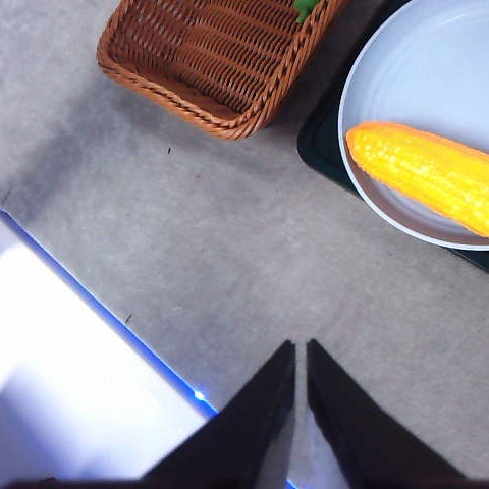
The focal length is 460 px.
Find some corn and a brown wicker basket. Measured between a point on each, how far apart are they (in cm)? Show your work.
Corn: pixel (466, 183), depth ≈ 28.4 cm
Brown wicker basket: pixel (221, 61), depth ≈ 42.1 cm
Difference across the image ≈ 21.6 cm
Depth difference = 42.1 - 28.4 = 13.7 cm
Distance = sqrt(difference across the image^2 + depth difference^2) = sqrt(21.6^2 + 13.7^2) = 25.6 cm
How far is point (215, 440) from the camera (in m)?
0.07
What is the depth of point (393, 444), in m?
0.07
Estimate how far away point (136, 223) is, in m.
0.43
